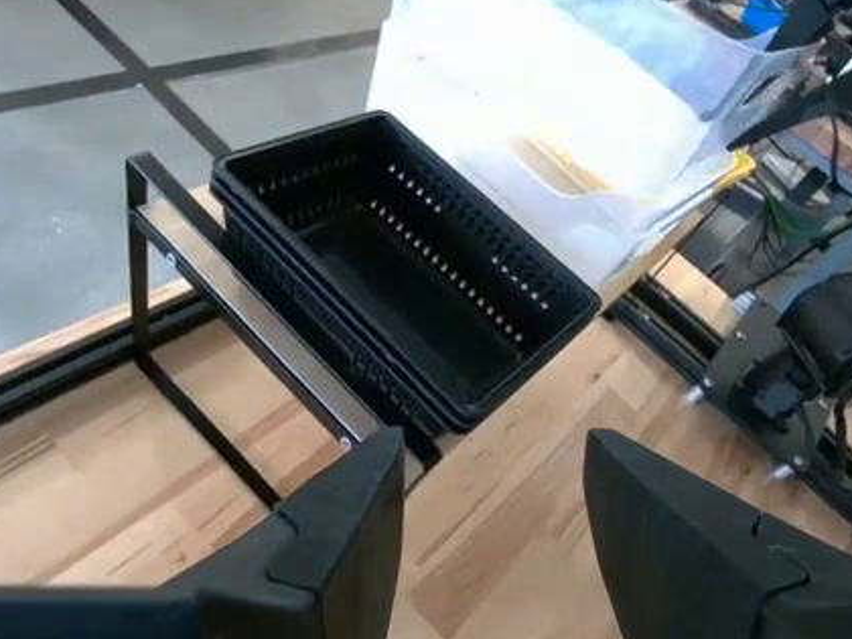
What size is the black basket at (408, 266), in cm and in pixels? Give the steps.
Real size: about 16.0 cm
Opposite edges: (258, 146), (526, 377)
Size in the image = sqrt((526 - 258)^2 + (377 - 146)^2) = 354 px
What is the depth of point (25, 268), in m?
1.481
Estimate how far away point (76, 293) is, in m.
1.491
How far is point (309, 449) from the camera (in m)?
0.453
